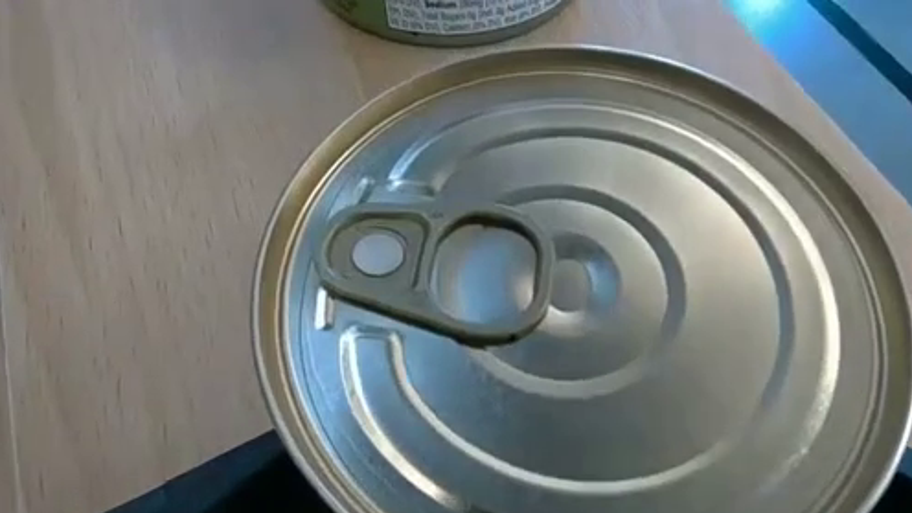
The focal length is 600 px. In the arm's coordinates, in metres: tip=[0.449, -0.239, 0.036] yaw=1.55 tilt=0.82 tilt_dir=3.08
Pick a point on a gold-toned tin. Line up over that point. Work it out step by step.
Gold-toned tin: at (585, 330)
Where the gripper would land: (558, 435)
Offset right in the picture ≈ -0.001 m
Offset up in the picture ≈ 0.003 m
Picture right, in the arm's axes = (cos(yaw), sin(yaw)) = (cos(1.55), sin(1.55)) = (0.021, 1.000)
Picture up, in the arm's axes = (-sin(yaw), cos(yaw)) = (-1.000, 0.021)
Move = offset right × picture right + offset up × picture up = -0.001 × (0.021, 1.000) + 0.003 × (-1.000, 0.021) = (-0.003, -0.001) m
Goal = tip + move = (0.449, -0.239) + (-0.003, -0.001) = (0.446, -0.240) m
Distance to move = √((-0.003)² + (-0.001)²) = 0.003 m
Lined up to begin with (within 0.02 m)? 0.003 < 0.02, so yes
